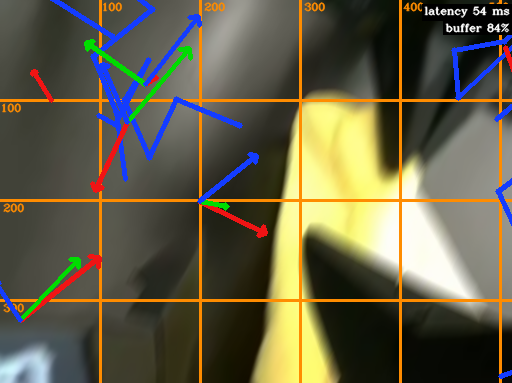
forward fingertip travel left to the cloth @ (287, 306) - 25mm.
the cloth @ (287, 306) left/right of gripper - Right.
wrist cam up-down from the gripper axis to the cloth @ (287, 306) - 43mm down.
